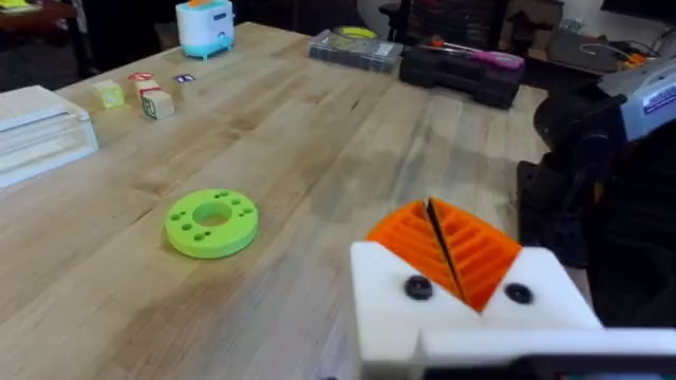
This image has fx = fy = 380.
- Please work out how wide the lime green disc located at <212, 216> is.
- I'd say 3.4 inches.
